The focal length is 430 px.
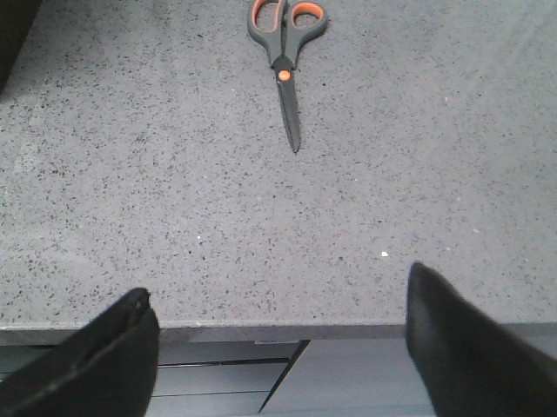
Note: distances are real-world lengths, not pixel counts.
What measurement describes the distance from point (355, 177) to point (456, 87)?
0.16 meters

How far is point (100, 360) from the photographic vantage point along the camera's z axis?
8.3cm

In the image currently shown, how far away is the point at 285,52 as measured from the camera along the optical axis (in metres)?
0.40

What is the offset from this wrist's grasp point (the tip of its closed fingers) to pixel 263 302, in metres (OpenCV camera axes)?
(-0.011, 0.035, 0.160)

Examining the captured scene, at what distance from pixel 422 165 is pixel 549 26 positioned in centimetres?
28.2

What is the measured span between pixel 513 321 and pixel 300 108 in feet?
0.74

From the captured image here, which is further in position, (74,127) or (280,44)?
(280,44)

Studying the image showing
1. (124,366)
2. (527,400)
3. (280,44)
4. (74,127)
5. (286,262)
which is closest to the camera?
(527,400)

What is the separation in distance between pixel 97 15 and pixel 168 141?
0.16 metres

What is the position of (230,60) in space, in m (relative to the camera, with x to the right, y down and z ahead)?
(-0.042, -0.126, 0.393)

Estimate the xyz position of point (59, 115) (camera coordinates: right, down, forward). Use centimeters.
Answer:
(-16.8, -6.4, 33.6)

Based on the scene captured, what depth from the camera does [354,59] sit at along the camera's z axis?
41.3 centimetres

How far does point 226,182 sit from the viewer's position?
322mm

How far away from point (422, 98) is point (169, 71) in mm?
229

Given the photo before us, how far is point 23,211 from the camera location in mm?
291

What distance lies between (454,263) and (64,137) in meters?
0.30

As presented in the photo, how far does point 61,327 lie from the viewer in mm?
256

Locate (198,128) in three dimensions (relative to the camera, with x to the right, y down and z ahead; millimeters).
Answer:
(-62, -57, 346)

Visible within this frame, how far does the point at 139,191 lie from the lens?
12.18 inches

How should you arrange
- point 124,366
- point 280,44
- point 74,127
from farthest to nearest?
point 280,44, point 74,127, point 124,366

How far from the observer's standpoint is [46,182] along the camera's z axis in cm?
30.4

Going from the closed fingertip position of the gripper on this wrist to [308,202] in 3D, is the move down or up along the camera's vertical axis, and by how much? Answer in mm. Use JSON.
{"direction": "up", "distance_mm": 29}

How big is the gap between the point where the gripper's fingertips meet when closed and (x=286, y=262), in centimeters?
17.7

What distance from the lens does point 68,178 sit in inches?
12.12

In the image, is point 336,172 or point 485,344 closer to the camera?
point 485,344

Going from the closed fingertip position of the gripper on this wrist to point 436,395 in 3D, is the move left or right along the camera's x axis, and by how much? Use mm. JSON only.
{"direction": "right", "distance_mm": 34}

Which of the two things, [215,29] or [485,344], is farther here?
[215,29]
